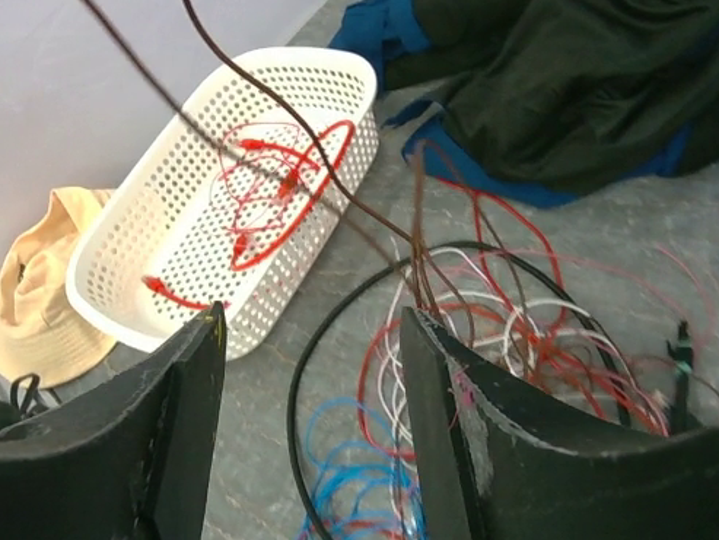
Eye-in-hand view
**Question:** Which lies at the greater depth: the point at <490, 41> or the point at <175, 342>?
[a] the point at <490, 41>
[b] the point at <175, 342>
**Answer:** a

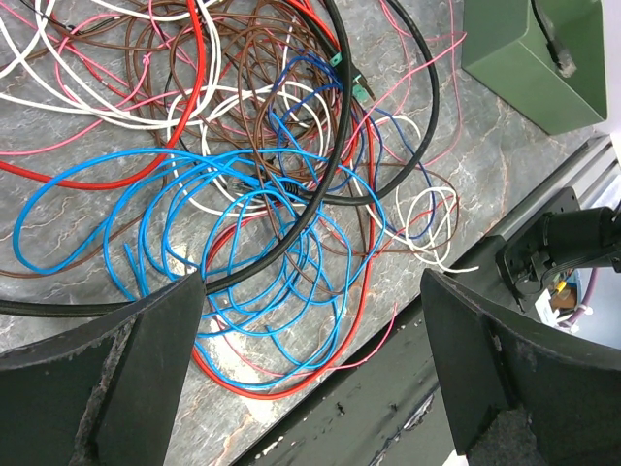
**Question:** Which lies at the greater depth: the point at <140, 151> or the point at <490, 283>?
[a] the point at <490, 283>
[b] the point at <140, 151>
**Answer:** a

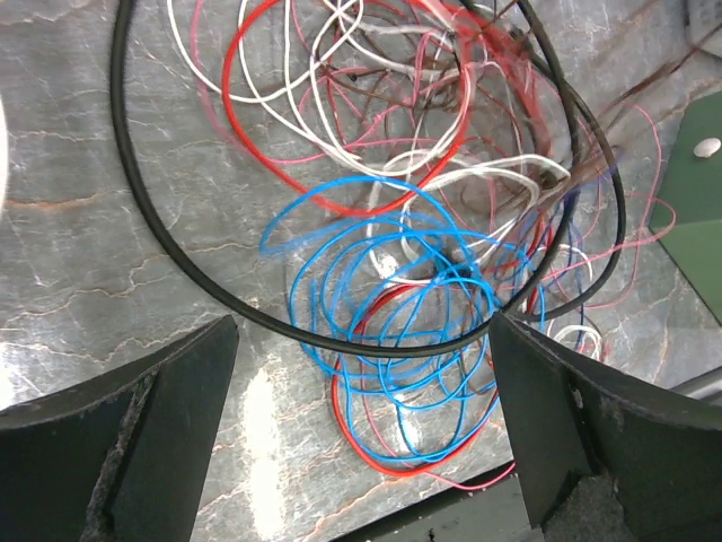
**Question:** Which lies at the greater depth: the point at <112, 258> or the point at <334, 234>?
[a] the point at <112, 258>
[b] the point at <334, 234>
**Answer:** b

